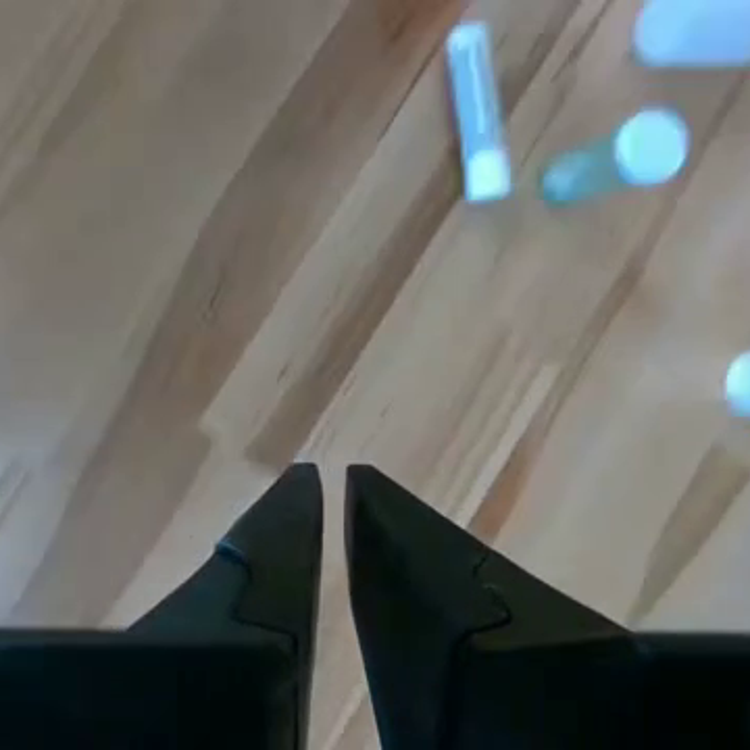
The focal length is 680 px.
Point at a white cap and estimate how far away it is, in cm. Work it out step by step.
Pixel: (655, 132)
Opposite edges: (652, 109), (652, 184)
Size in pixels = 184 − 109 = 75 px
Physical size ≈ 2.8 cm
Distance from the camera = focal length × physical size / size in pixels = 680 × 2.8 / 75 = 25.4 cm
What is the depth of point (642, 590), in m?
0.336
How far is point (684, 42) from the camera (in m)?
0.297
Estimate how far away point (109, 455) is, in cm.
27.7
